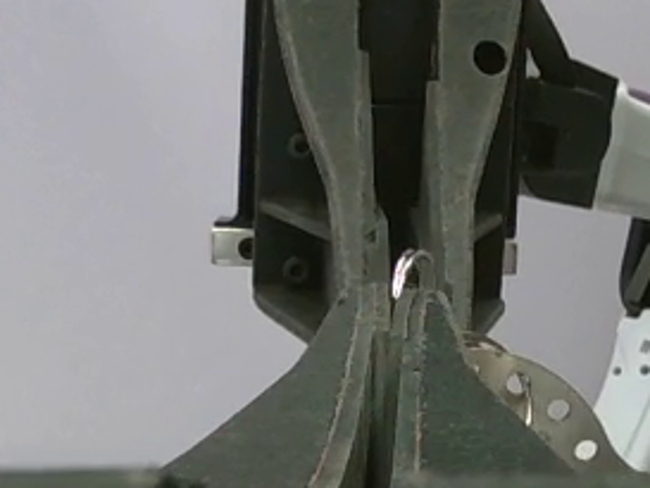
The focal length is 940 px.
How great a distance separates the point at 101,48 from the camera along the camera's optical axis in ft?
2.442

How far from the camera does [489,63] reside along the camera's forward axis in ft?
0.679

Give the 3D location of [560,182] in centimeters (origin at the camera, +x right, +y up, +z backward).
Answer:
(9.2, 2.4, -35.6)

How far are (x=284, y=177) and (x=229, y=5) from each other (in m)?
0.540

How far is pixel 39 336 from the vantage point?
2.621ft

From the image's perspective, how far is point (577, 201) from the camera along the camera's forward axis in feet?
1.234

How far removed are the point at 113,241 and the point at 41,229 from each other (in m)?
0.057

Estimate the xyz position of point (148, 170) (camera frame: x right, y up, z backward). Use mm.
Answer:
(-138, 60, -764)

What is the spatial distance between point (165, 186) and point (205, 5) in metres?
0.147

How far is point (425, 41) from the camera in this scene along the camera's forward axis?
8.89 inches

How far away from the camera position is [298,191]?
0.223m

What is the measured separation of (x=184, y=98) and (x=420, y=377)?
671 mm

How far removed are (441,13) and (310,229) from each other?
57 millimetres

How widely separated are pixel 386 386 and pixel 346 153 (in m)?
0.092

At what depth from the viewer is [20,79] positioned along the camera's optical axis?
2.468 feet

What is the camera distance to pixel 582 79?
35.9 centimetres

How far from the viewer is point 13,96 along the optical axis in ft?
2.479

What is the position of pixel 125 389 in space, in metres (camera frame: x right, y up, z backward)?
(-0.163, -0.119, -0.806)
